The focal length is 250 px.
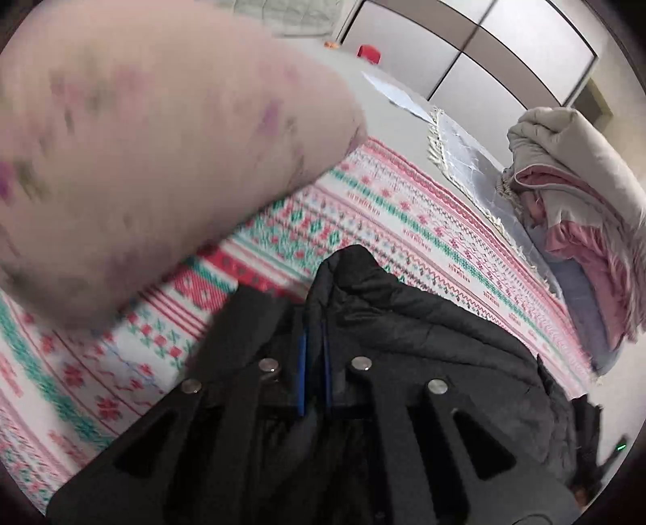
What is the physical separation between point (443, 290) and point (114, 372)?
0.275m

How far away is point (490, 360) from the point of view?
0.158m

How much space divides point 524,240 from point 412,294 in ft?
1.621

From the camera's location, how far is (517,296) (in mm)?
290

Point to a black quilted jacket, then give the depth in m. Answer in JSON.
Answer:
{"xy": [424, 331], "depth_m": 0.151}

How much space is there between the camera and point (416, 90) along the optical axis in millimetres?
1297

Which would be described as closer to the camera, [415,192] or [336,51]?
[415,192]

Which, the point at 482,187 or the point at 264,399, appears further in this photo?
the point at 482,187

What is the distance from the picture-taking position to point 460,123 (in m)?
1.298

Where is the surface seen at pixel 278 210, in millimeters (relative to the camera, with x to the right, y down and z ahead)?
(-28, -37, 197)

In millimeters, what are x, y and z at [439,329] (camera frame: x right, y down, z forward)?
(91, 52, 157)

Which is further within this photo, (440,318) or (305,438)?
(440,318)

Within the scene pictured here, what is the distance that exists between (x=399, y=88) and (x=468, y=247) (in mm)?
796

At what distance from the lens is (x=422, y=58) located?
112.7cm

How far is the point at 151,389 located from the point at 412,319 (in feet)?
0.550

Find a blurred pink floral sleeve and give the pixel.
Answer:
(154,154)

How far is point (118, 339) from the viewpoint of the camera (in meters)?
0.103

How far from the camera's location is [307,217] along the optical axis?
0.670 feet

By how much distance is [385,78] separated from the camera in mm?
771
